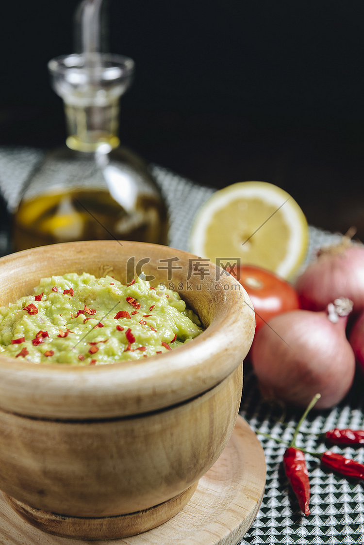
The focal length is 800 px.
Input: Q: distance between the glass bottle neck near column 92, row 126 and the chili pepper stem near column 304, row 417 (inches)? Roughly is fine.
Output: 8 in
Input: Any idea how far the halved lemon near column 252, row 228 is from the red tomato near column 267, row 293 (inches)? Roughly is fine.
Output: 3 in
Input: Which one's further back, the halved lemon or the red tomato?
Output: The halved lemon
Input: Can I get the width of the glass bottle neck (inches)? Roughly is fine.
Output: 1 in
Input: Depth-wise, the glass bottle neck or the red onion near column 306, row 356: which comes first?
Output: The red onion
